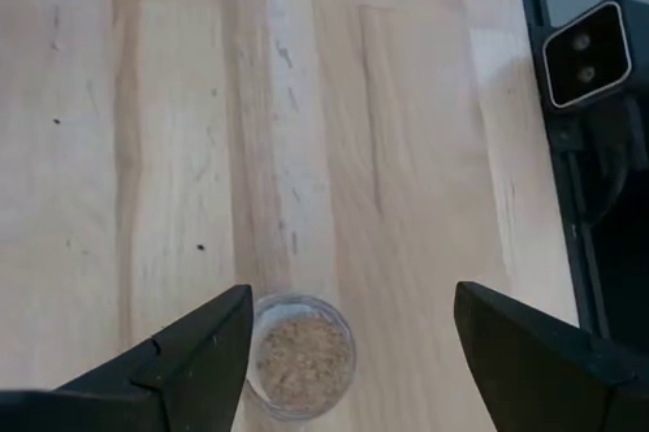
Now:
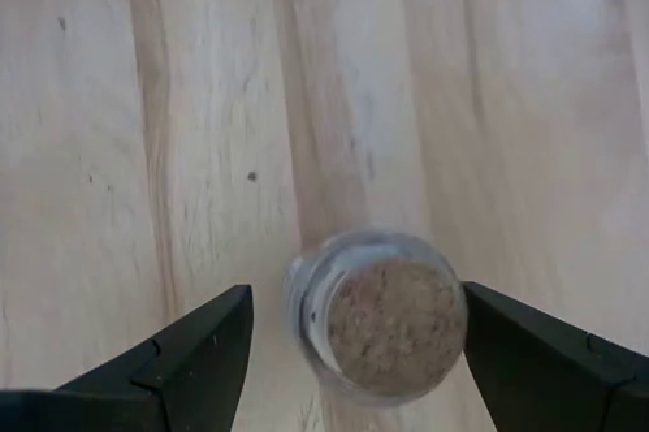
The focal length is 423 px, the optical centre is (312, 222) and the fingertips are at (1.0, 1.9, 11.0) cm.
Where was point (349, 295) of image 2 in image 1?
[271, 339]
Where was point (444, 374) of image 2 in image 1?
[339, 395]
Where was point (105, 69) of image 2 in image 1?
[89, 156]
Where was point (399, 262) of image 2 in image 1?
[308, 316]
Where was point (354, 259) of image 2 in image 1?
[277, 314]
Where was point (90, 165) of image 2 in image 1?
[69, 232]
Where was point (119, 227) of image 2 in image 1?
[89, 284]
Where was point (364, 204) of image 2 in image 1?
[288, 274]
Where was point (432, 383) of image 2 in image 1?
[330, 402]
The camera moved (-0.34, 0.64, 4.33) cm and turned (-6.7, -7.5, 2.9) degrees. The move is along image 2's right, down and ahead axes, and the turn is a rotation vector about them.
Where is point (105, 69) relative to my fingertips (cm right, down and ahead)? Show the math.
Same point in image 1: (89, 156)
Lens distortion: small
Without the rotation = (89, 156) rotated by (6.7, 7.5, -2.9) degrees = (147, 119)
Parallax in y = 119 − 69 = 50 px
Pixels from centre = 119 − 222 = -103 px
Depth = (focal length × move down − pixels from centre × move ahead) / parallax = (423 × 0.64 − (-103) × 4.33) / 50 = (270.72 − (-445.99)) / 50 = 716.71 / 50 = 14.3 cm
Right of the camera = (x − centre x) × depth / focal length = (105 − 312) × 14.3 / 423 = -7.0 cm
Down from the camera = (y − centre y) × depth / focal length = (69 − 222) × 14.3 / 423 = -5.2 cm
From the fingertips = (right, down, depth) − fingertips = (-7.0, -5.2, 14.3) − (1.0, 1.9, 11.0) = (-8.0, -7.1, 3.3) cm
Between the fingers? no
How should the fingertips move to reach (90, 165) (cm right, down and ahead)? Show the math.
Same point in image 1: (69, 232)
Lens distortion: small
Without the rotation = (69, 232) rotated by (6.7, 7.5, -2.9) degrees = (137, 194)
Parallax in x = 137 − 90 = 47 px
Pixels from centre = 137 − 312 = -175 px
Depth = (focal length × move right − pixels from centre × move ahead) / parallax = (423 × (-0.34) − (-175) × 4.33) / 47 = (-143.82 − (-757.75)) / 47 = 613.93 / 47 = 13.1 cm
Right of the camera = (x − centre x) × depth / focal length = (90 − 312) × 13.1 / 423 = -6.9 cm
Down from the camera = (y − centre y) × depth / focal length = (165 − 222) × 13.1 / 423 = -1.8 cm
From the fingertips = (right, down, depth) − fingertips = (-6.9, -1.8, 13.1) − (1.0, 1.9, 11.0) = (-7.9, -3.7, 2.1) cm
Between the fingers? no
